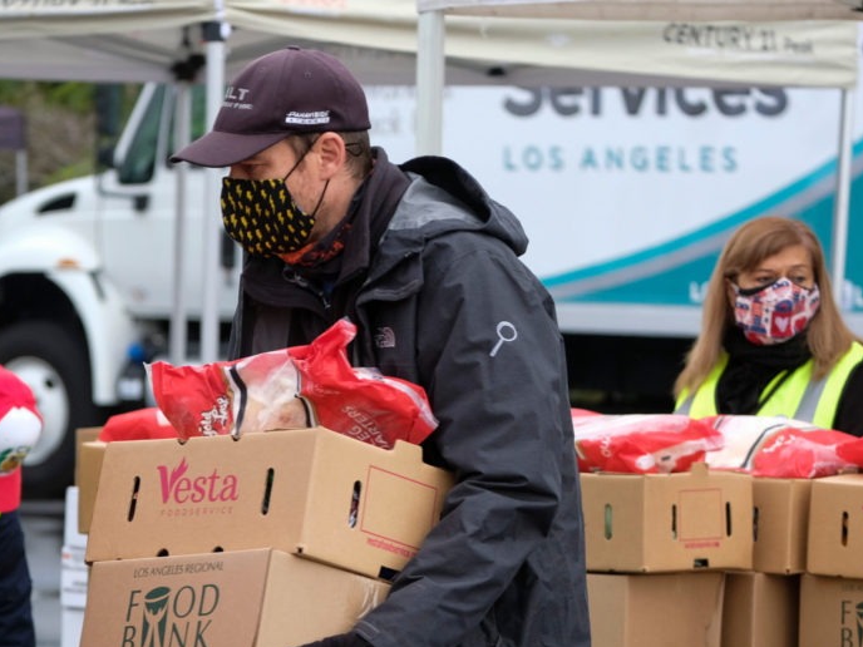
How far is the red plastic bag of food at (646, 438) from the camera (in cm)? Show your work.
Endpoints: (574, 441), (720, 447)
Actual size ≈ 31.6 cm
Size in pixels = √((720 - 574)² + (447 - 441)²) = 146 px
Focal length ≈ 3690 px
Distance = focal length · actual size / size in pixels = 3690 · 31.6 / 146 = 798.7 cm
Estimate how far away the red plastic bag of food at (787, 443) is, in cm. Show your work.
Endpoints: (704, 460), (853, 464)
Actual size ≈ 33.6 cm
Size in pixels = √((853 - 704)² + (464 - 460)²) = 149 px
Distance = focal length · actual size / size in pixels = 3690 · 33.6 / 149 = 832.1 cm
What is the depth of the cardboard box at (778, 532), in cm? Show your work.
Endpoints: (782, 478), (779, 574)
Actual size ≈ 21.0 cm
Size in pixels = √((782 - 779)² + (574 - 478)²) = 96 px
Distance = focal length · actual size / size in pixels = 3690 · 21.0 / 96 = 807.2 cm
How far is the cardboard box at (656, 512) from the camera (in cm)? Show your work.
Endpoints: (583, 519), (753, 514)
Actual size ≈ 35.9 cm
Size in pixels = √((753 - 583)² + (519 - 514)²) = 170 px
Distance = focal length · actual size / size in pixels = 3690 · 35.9 / 170 = 779.2 cm
